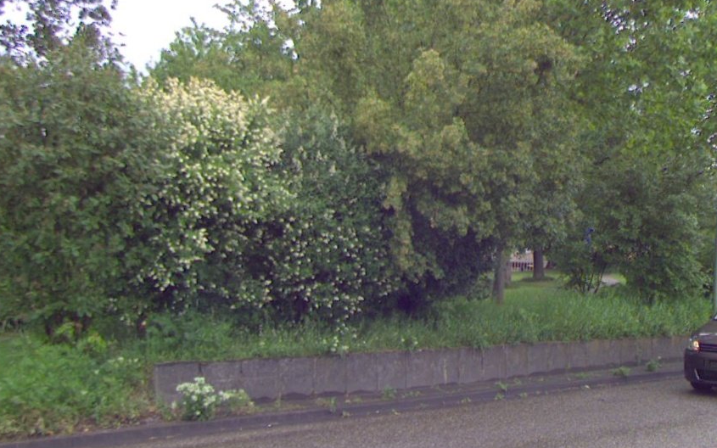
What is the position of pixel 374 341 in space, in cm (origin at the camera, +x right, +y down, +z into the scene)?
(21, 145, 1072)

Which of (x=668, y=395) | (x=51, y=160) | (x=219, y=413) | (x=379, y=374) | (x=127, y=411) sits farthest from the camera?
(x=668, y=395)

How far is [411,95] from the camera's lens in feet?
36.1

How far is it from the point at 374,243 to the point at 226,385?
280 centimetres

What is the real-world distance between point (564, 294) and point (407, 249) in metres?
3.90

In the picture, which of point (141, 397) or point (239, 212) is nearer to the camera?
point (141, 397)

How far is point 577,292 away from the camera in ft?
51.7

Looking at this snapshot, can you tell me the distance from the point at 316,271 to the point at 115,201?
2704 mm

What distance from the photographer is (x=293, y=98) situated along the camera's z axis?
491 inches

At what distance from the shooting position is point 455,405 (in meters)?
10.4

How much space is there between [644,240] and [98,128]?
11.3 m

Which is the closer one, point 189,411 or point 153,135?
point 189,411

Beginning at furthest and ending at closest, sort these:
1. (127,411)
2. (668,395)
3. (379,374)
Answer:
(668,395), (379,374), (127,411)

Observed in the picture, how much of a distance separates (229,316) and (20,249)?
8.73ft

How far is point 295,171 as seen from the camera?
10.9m

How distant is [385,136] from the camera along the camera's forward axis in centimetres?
1090

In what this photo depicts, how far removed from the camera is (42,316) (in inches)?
354

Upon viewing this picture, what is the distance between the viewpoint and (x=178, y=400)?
8.52 metres

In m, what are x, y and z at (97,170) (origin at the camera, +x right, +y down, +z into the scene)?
(-2.78, -0.54, 9.14)

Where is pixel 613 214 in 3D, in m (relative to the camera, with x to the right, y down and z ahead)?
(5.09, -0.18, 16.68)

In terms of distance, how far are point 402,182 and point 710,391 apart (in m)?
5.47

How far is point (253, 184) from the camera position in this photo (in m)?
10.2

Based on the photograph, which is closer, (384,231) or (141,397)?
(141,397)
